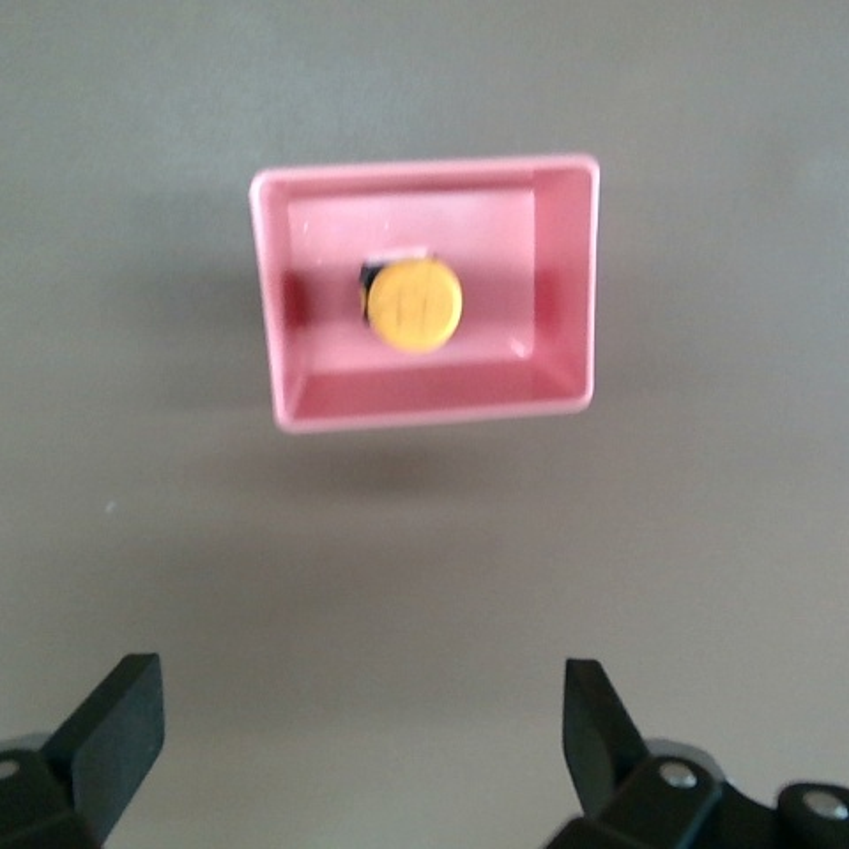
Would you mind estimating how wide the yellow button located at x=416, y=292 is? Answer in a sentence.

The yellow button located at x=416, y=292 has a width of 0.038 meters.

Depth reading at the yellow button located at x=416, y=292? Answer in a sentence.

The distance between the lens and the yellow button located at x=416, y=292 is 0.275 meters.

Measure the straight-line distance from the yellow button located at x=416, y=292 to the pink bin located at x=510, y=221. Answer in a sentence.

Going straight from the yellow button located at x=416, y=292 to the pink bin located at x=510, y=221 covers 0.103 meters.

